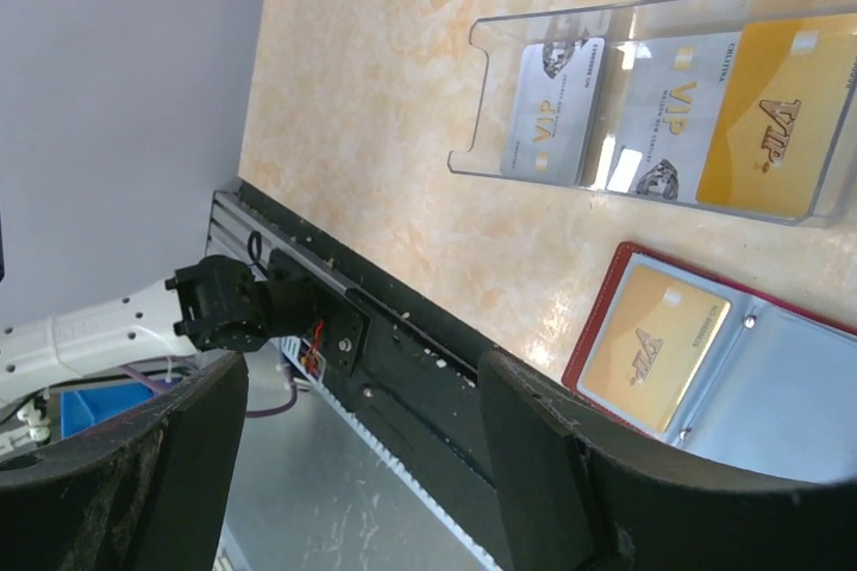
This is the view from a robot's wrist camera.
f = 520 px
- To get farther from the white credit card at <560, 66>, which way should the gripper slide sideways in the camera's view, left or right? Return JSON.
- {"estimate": "left"}
- Cropping away the lower part of the picture bit by bit, which of the gold card at <664, 315> or the white credit card at <560, 66> is the last to remain? Return JSON.
- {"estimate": "the white credit card"}
- With the camera turning rightward, would whatever is at the centre of the current view leave the shot earlier or later than the white credit card at <560, 66>? Return JSON.
- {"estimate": "earlier"}
- Were the gold card at <664, 315> moved across to the gripper's other side, would it appear left of the gripper in the image? Return JSON.
- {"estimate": "yes"}
- Is it true that the gold card at <664, 315> is anywhere but the right half of the image? Return JSON.
- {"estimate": "no"}
